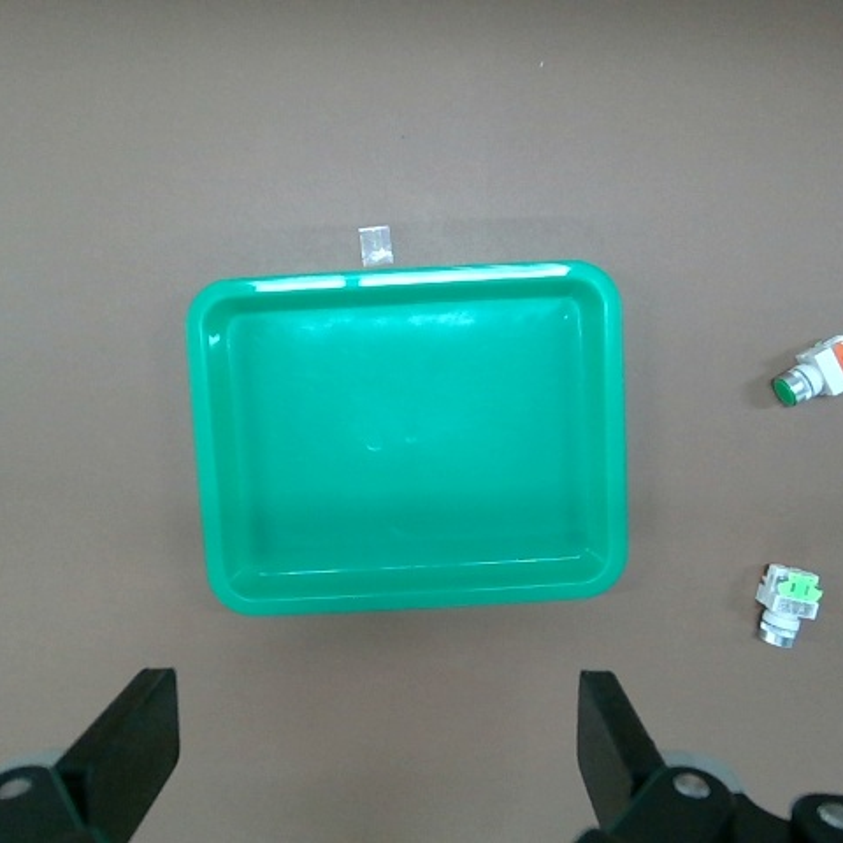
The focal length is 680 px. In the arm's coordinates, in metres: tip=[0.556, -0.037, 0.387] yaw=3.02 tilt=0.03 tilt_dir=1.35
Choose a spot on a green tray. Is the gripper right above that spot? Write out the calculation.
Green tray: pixel (411, 429)
Spot straight below the gripper: (412, 448)
Gap right in the picture: about 0.000 m
Gap up in the picture: about 0.016 m
Picture right, in the arm's axes = (cos(yaw), sin(yaw)) = (cos(3.02), sin(3.02)) = (-0.993, 0.121)
Picture up, in the arm's axes = (-sin(yaw), cos(yaw)) = (-0.121, -0.993)
Move = gap right * picture right + gap up * picture up = 0.000 * (-0.993, 0.121) + 0.016 * (-0.121, -0.993) = (-0.002, -0.016) m
New position = tip + move = (0.556, -0.037) + (-0.002, -0.016) = (0.554, -0.053) m
Length of the move = sqrt((-0.002)^2 + (-0.016)^2) = 0.016 m
Lined up (within 0.02 m)? 0.016 < 0.02, so yes
